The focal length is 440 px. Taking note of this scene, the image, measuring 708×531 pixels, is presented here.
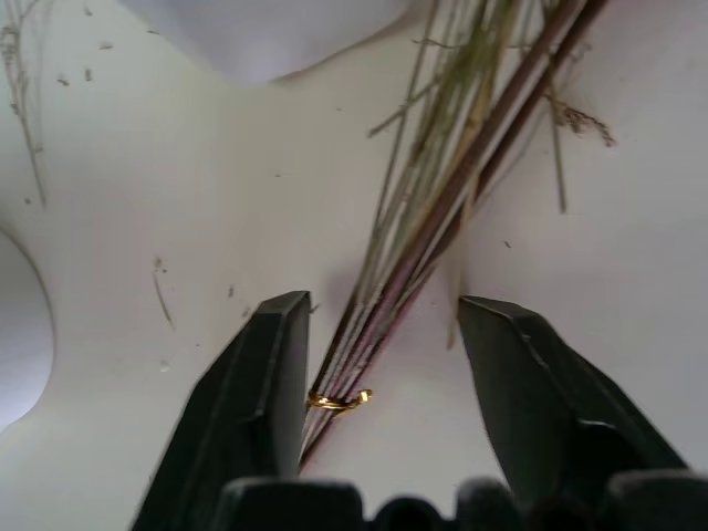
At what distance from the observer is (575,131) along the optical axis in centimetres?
9.5

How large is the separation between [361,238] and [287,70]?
1.85 inches

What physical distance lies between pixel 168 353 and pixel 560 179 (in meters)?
0.12

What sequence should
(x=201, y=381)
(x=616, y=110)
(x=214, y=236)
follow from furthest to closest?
(x=214, y=236) > (x=616, y=110) > (x=201, y=381)

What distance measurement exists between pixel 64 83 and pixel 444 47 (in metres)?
0.12

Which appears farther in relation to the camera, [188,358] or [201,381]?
[188,358]

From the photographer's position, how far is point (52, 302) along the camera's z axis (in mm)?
153

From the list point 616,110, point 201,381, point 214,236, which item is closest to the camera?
point 201,381

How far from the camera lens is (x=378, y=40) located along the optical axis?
10.3 cm

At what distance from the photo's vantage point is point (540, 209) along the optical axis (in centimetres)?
9.8

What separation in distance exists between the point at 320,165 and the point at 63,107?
0.09 metres

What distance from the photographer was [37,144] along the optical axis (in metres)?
0.14

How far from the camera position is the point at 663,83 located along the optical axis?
91mm

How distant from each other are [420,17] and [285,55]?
0.04 m

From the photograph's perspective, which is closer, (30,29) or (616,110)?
(616,110)

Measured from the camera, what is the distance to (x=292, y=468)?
0.08 meters

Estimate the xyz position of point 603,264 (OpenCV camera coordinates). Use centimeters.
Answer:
(5.8, 0.0, 9.8)

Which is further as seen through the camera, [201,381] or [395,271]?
[395,271]

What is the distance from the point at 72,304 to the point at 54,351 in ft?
0.07

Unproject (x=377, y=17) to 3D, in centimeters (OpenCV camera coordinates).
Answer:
(0.7, -5.8, 10.1)

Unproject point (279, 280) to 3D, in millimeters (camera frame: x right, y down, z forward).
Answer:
(-19, 4, 123)

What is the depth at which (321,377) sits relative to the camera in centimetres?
11.4

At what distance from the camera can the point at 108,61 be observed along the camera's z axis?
0.13 meters
